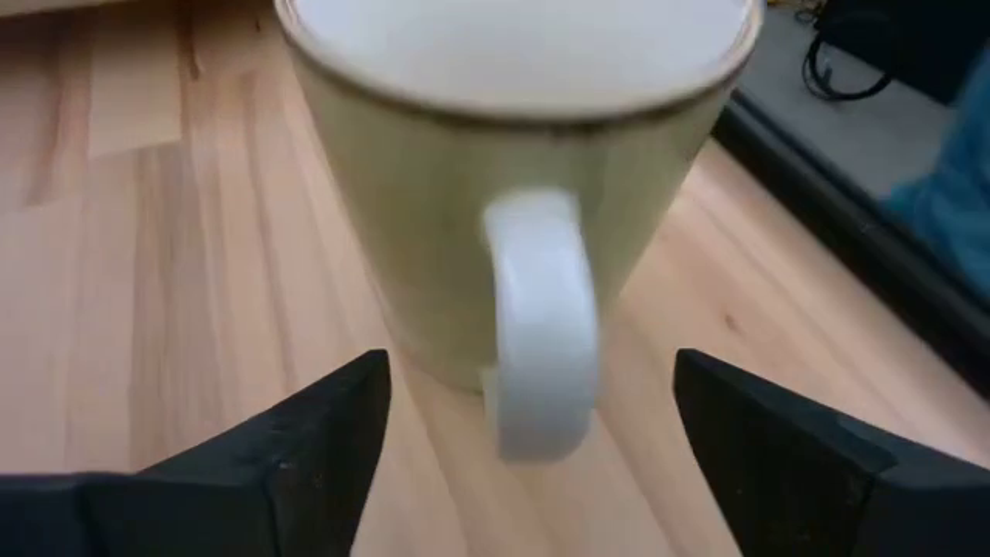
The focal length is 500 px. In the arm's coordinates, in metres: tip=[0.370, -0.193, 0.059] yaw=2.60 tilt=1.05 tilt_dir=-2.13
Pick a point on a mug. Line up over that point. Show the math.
Mug: at (517, 113)
Where the gripper would land: (539, 366)
Gap right in the picture ≈ -0.009 m
Gap up in the picture ≈ 0.011 m
Picture right, in the arm's axes = (cos(yaw), sin(yaw)) = (cos(2.60), sin(2.60)) = (-0.857, 0.516)
Picture up, in the arm's axes = (-sin(yaw), cos(yaw)) = (-0.516, -0.857)
Move = gap right × picture right + gap up × picture up = -0.009 × (-0.857, 0.516) + 0.011 × (-0.516, -0.857) = (0.002, -0.014) m
Goal = tip + move = (0.370, -0.193) + (0.002, -0.014) = (0.372, -0.207) m
Length of the move = √(0.002² + (-0.014)²) = 0.014 m
Lined up already (within 0.02 m)? 0.014 < 0.02, so yes
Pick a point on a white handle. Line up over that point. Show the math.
White handle: at (542, 387)
Where the gripper would land: (539, 366)
Gap right in the picture ≈ -0.003 m
Gap up in the picture ≈ -0.020 m
Picture right, in the arm's axes = (cos(yaw), sin(yaw)) = (cos(2.60), sin(2.60)) = (-0.857, 0.516)
Picture up, in the arm's axes = (-sin(yaw), cos(yaw)) = (-0.516, -0.857)
Move = gap right × picture right + gap up × picture up = -0.003 × (-0.857, 0.516) + (-0.020) × (-0.516, -0.857) = (0.013, 0.016) m
Goal = tip + move = (0.370, -0.193) + (0.013, 0.016) = (0.383, -0.177) m
Length of the move = √(0.013² + 0.016²) = 0.021 m
Lined up already (within 0.02 m)? 0.021 ≥ 0.02, so no
